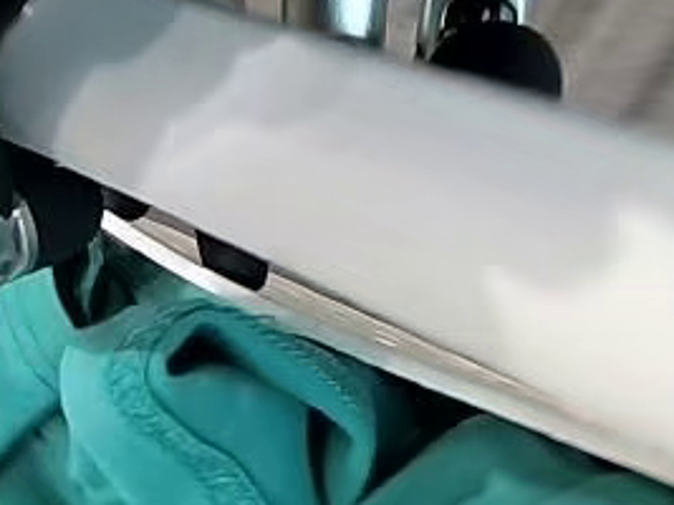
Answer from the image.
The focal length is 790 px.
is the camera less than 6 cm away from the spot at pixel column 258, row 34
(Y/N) N
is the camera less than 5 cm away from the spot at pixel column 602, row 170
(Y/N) N
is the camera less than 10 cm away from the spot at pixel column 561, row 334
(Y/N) Y
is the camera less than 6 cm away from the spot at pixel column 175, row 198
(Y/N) N
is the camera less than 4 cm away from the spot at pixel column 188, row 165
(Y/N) N
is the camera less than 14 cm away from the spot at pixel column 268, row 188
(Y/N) Y
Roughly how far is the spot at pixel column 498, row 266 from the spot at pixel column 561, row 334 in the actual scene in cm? about 0.9 cm
